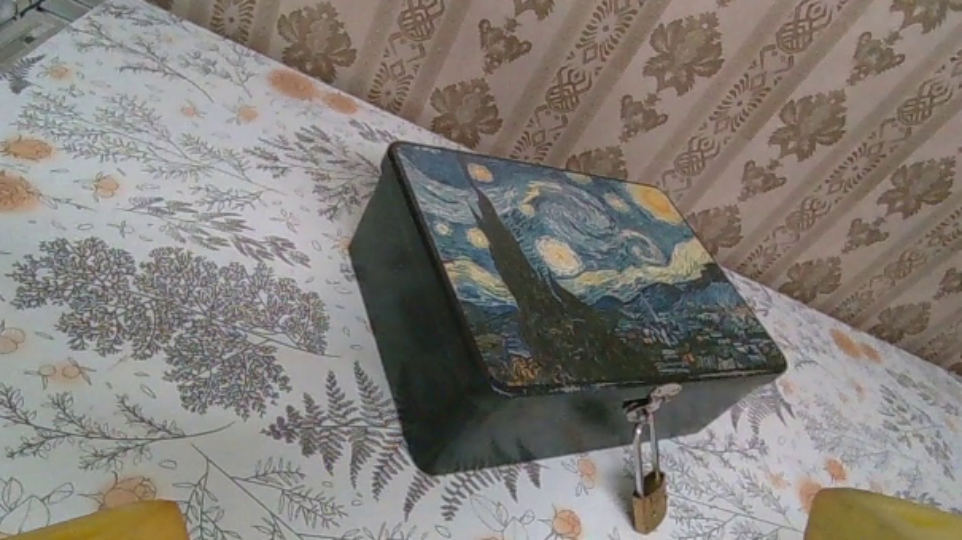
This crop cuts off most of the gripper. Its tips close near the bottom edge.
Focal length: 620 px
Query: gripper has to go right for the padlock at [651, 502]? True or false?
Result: true
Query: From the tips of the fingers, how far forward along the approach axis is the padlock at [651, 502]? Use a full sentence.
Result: The gripper's remaining advance to be level with the padlock at [651, 502] is 205 millimetres.
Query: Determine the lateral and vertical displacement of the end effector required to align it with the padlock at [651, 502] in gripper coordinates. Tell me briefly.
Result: The gripper should go 95 millimetres right and 193 millimetres down.
